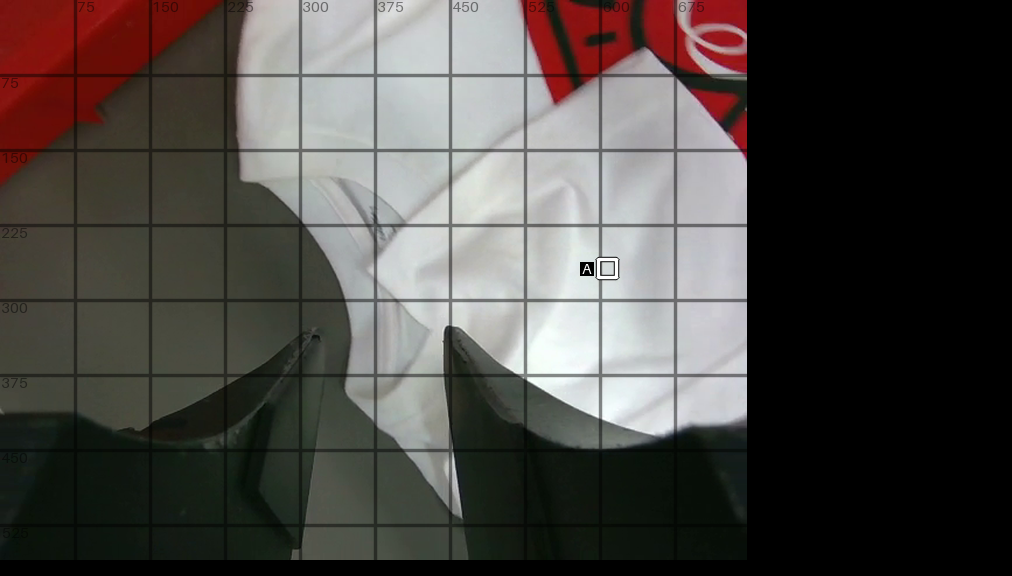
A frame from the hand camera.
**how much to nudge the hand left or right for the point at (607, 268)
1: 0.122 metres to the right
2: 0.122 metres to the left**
1

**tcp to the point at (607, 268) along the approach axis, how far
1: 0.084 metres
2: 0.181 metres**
1

